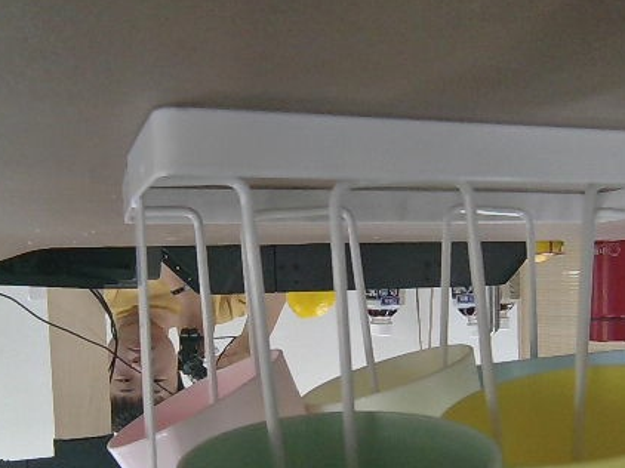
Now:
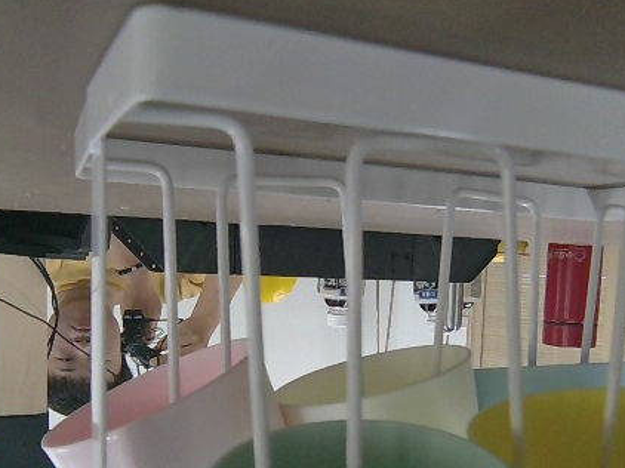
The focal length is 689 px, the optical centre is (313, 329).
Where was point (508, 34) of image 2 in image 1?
[435, 102]
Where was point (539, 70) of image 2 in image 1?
[474, 120]
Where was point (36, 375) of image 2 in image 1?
[100, 398]
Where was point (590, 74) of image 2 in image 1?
[516, 119]
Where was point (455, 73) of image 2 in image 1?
[404, 130]
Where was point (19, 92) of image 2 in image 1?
[75, 163]
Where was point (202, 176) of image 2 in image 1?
[228, 213]
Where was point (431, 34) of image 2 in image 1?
[377, 107]
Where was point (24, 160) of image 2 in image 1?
[80, 208]
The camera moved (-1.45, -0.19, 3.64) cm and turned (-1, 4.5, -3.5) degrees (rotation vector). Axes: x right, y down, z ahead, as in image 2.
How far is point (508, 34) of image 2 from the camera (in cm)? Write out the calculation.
In image 1: (435, 102)
Lens distortion: small
Without the rotation = (435, 102) rotated by (1, -4.5, 3.5) degrees = (394, 97)
Shift in x = 394 - 508 = -114 px
Pixels from centre = 394 - 313 = 81 px
Depth = (focal length * move right - pixels from centre * move ahead) / shift = (689 * (-1.45) - 81 * 3.64) / (-114) = (-999.05 - 294.84) / (-114) = -1293.89 / (-114) = 11.3 cm
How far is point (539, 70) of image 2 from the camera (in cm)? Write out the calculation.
In image 1: (474, 120)
Lens distortion: small
Without the rotation = (474, 120) rotated by (1, -4.5, 3.5) degrees = (431, 119)
Shift in x = 431 - 539 = -108 px
Pixels from centre = 431 - 313 = 118 px
Depth = (focal length * move right - pixels from centre * move ahead) / shift = (689 * (-1.45) - 118 * 3.64) / (-108) = (-999.05 - 429.52) / (-108) = -1428.57 / (-108) = 13.2 cm
